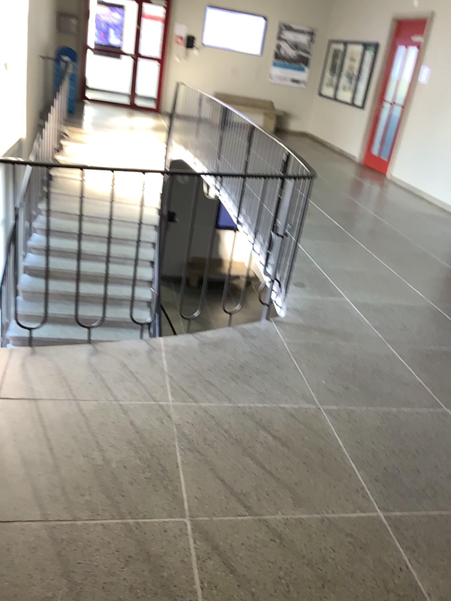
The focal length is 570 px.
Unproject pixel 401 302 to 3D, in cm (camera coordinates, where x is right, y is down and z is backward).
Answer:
(131, 2, -416)

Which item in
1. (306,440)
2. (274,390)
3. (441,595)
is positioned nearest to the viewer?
(441,595)

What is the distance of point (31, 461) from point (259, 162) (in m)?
3.34

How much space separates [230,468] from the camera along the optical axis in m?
2.21

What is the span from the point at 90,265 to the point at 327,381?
4.42 ft

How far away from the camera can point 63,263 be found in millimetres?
2748

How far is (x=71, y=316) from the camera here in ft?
9.30

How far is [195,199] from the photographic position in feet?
9.51

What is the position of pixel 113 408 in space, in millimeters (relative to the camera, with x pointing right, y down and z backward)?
(-480, 464, -2440)

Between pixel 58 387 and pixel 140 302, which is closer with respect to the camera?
pixel 58 387

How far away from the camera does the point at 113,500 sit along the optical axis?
1962 mm

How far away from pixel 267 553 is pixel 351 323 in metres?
2.06

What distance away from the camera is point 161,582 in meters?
1.69

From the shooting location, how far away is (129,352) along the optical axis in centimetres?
288

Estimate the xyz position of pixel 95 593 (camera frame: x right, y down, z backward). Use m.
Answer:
(-0.37, 0.84, -1.63)

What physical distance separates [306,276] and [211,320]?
133 cm

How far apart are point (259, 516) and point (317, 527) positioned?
0.69ft

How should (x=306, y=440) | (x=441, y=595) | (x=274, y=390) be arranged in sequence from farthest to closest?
(x=274, y=390) → (x=306, y=440) → (x=441, y=595)

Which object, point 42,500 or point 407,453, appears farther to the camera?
point 407,453

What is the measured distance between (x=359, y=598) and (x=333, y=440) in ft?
2.63

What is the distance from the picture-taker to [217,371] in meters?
2.86

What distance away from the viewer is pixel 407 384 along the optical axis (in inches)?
119

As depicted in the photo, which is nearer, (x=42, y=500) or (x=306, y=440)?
(x=42, y=500)
